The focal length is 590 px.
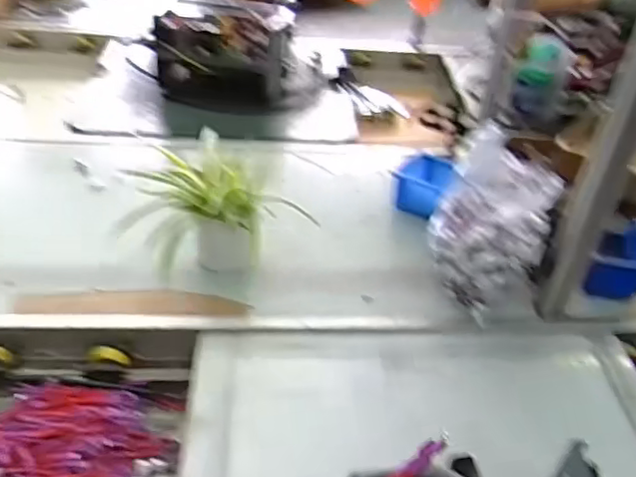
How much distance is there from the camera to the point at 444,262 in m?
0.864

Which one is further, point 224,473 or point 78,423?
point 78,423

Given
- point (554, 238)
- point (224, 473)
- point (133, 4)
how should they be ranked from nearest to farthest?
point (224, 473)
point (554, 238)
point (133, 4)

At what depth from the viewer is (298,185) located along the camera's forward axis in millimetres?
1175

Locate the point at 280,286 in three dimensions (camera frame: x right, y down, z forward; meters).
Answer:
(-0.057, 0.076, 0.909)

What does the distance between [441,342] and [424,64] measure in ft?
3.885

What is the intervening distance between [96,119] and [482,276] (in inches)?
35.16

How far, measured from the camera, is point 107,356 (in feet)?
2.648

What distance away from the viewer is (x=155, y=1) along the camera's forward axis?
196.8 cm

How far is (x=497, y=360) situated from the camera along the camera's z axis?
31.00 inches

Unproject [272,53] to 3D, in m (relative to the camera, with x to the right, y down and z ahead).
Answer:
(-0.100, -0.407, 1.377)

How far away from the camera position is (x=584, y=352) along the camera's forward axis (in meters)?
0.809

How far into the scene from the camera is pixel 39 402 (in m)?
0.758

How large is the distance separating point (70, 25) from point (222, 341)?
1405 millimetres

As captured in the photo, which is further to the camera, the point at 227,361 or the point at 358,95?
the point at 358,95

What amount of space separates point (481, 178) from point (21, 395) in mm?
692

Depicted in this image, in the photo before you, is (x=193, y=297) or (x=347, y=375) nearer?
(x=347, y=375)

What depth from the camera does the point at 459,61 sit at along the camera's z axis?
168.2 cm

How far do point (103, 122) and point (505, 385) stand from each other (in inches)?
38.32

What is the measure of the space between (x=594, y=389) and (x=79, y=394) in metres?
0.684

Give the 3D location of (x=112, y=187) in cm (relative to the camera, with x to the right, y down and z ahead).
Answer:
(-36.9, -8.9, 110.6)

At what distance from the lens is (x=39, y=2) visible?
1.862 metres

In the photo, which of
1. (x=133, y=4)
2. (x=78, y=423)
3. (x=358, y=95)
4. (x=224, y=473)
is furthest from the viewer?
(x=133, y=4)
